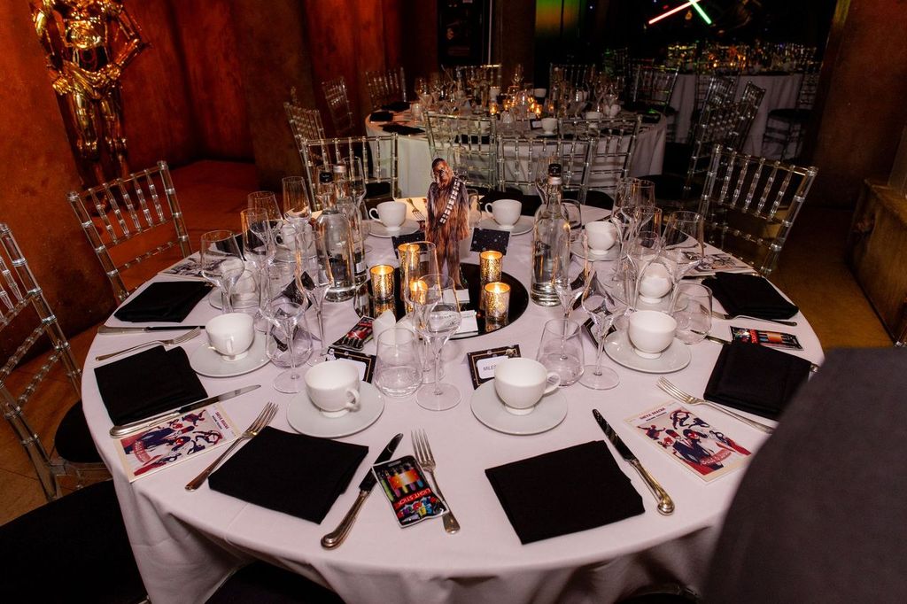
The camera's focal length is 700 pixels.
(1) Whats the length of the wine glass at [436, 333]
No need to be exact.
Solution: 9 inches
(2) Checking: how far is the clear glass bottle at [550, 243] from my camera right now? No need to be exact.
Solution: 55 inches
(3) Depth-wise, which is further back, the chewbacca figurine or the dinner knife at [176, 413]?
Solution: the chewbacca figurine
